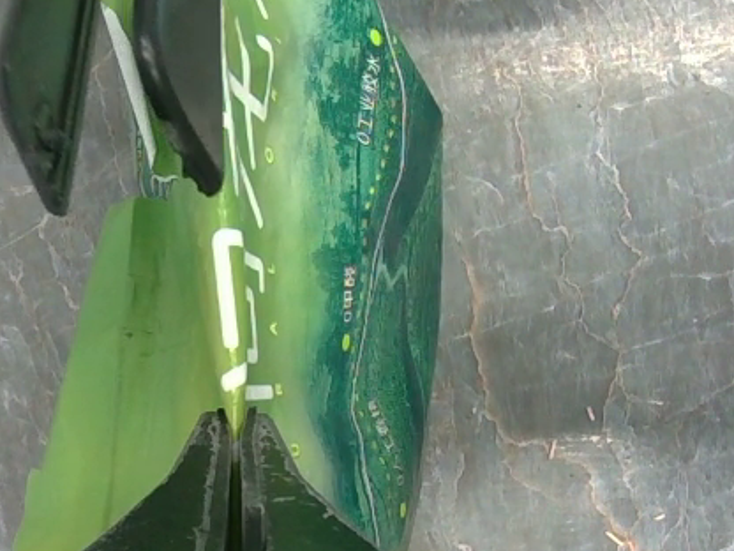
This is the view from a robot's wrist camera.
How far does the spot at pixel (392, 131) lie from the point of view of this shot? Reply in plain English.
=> Close to 22.1 cm.
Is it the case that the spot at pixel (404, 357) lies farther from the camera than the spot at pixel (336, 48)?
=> Yes.
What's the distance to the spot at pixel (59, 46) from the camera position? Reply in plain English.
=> Its depth is about 8.3 cm.
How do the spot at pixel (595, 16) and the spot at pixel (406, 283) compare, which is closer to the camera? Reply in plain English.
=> The spot at pixel (406, 283) is closer.
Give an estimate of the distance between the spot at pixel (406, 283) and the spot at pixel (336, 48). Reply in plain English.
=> My estimate is 7.5 cm.
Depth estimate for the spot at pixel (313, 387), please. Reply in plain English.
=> It's 18.7 cm away.
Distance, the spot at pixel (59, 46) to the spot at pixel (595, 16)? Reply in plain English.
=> About 29.6 cm.
